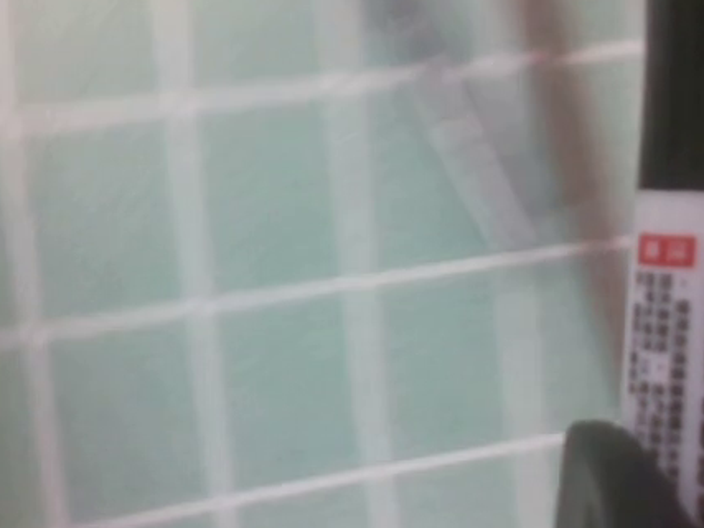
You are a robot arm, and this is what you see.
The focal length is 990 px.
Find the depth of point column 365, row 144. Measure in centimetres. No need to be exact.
24
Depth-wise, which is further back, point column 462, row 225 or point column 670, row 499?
point column 462, row 225
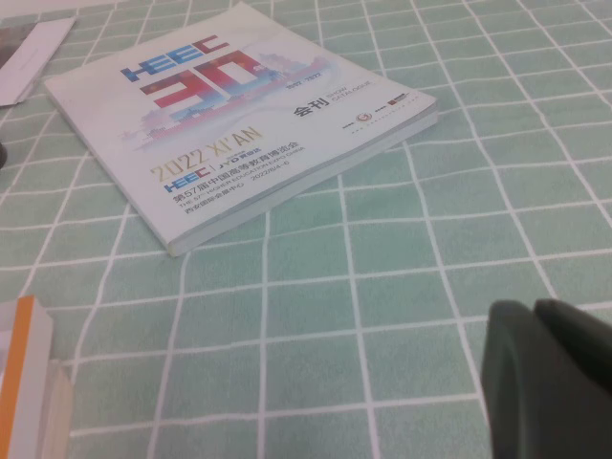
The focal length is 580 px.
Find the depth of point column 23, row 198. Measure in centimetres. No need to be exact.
40
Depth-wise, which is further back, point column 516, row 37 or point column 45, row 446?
point column 516, row 37
